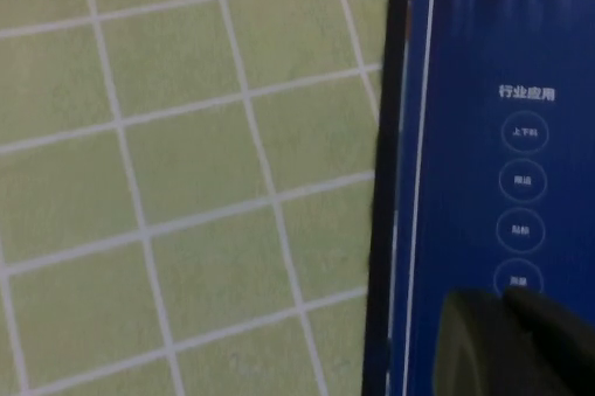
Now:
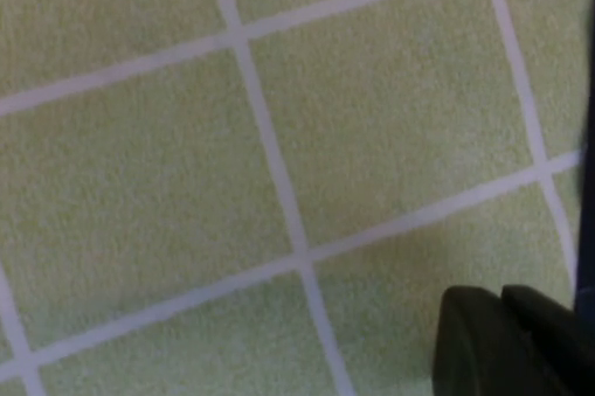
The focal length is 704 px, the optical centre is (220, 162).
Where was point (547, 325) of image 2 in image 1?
on the gripper
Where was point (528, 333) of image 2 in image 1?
on the gripper
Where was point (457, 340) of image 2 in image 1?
on the gripper
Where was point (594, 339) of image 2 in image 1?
on the gripper
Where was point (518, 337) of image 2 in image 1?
on the gripper
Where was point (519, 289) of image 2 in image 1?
on the gripper
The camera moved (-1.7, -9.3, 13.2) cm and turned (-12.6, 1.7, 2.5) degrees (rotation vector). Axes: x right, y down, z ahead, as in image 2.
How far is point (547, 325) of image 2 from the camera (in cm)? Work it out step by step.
Match in image 1: it moves with the camera, so can't triangulate
Estimated depth: about 9.6 cm
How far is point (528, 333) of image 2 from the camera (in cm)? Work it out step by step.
Match in image 1: it moves with the camera, so can't triangulate
Estimated depth: about 9.4 cm
